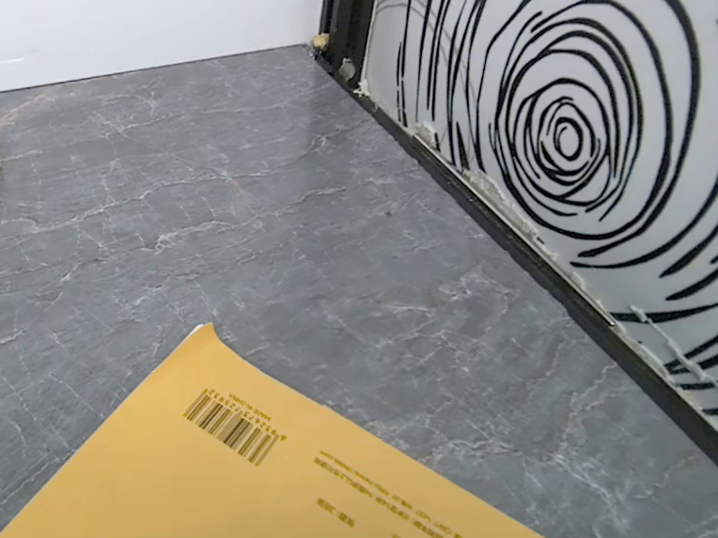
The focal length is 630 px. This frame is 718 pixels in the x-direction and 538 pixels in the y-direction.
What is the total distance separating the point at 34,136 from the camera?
351 millimetres

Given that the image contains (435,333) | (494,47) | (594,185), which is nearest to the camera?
(435,333)

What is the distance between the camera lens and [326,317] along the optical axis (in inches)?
11.11

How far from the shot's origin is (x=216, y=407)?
0.761 ft

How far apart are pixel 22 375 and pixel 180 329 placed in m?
0.07

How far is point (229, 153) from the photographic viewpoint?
14.35 inches

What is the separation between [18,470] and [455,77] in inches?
13.99

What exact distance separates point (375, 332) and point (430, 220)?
0.08m

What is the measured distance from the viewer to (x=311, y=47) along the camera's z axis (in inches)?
20.56

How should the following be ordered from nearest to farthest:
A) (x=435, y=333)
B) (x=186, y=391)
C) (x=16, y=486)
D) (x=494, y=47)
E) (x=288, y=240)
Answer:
(x=16, y=486) → (x=186, y=391) → (x=435, y=333) → (x=288, y=240) → (x=494, y=47)

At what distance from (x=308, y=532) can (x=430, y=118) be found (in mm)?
334

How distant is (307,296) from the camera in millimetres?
290

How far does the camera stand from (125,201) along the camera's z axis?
32.0cm

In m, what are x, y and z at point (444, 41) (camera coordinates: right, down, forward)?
(0.050, -0.141, 0.455)

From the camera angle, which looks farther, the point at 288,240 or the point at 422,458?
the point at 288,240

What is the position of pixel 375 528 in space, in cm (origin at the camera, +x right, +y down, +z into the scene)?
(0.3, 7.6, 21.3)

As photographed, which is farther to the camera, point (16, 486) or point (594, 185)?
point (594, 185)

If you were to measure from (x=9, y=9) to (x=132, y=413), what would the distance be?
32.4cm

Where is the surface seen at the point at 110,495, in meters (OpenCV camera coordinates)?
(-0.082, 0.071, 0.198)

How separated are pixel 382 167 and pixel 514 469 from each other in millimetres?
177

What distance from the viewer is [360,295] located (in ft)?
0.97

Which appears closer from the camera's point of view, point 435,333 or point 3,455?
point 3,455

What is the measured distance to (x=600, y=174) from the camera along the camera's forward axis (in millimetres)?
370
